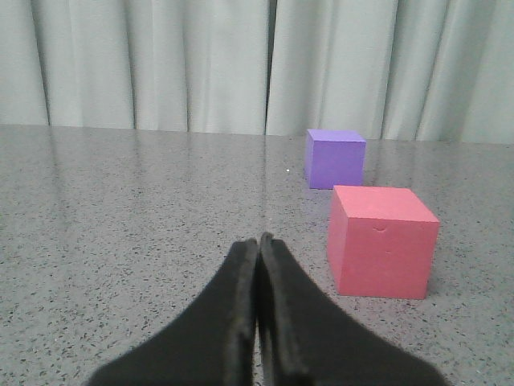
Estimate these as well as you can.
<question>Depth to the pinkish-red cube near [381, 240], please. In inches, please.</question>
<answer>10.3 inches</answer>
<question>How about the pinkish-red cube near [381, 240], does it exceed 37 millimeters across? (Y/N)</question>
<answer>Y</answer>
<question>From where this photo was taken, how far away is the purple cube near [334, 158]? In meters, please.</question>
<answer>0.458 meters</answer>
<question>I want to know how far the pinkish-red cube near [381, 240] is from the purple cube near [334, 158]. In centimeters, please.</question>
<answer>20.7 centimeters</answer>
